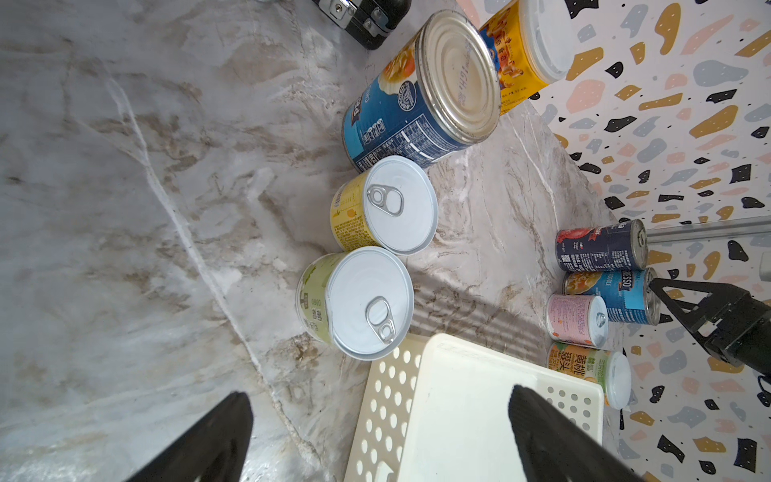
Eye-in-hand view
### how far do my fingers have to go to hit the yellow can @ (384, 211), each way
Measure in metres. Format: JSON Count left and down and forward as positive.
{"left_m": -0.002, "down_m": -0.020, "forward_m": 0.133}

### What forward advance puts the fingertips level with the basket @ (456, 444)? Measure in metres. Format: JSON
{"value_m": 0.121}

### What's the forward offset of the pink can @ (576, 315) from the fingertips along the tool axis? Measure in metres. Format: JSON
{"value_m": 0.265}

### how much sideways and how much vertical for the gripper to target the basket @ (456, 444)
Measure in metres. Format: JSON Use signs: + is left and down.
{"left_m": -0.087, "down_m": 0.238}

### To get my fingers lined up with the pink can @ (576, 315), which way and how far do I move sideways? Measure in metres. Format: JSON Count left as positive.
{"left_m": -0.301}

